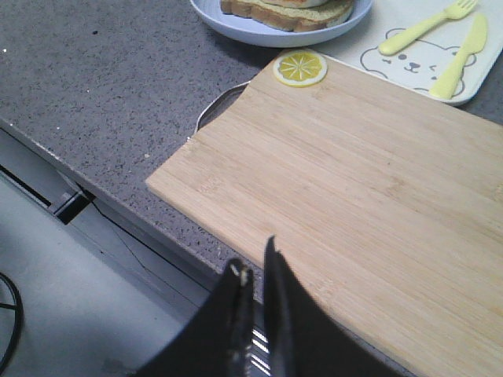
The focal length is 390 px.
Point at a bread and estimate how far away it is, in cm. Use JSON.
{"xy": [334, 12], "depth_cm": 44.2}
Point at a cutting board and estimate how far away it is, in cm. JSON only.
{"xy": [372, 180], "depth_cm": 33.7}
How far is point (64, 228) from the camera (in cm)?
127.4
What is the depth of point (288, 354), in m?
0.067
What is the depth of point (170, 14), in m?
0.525
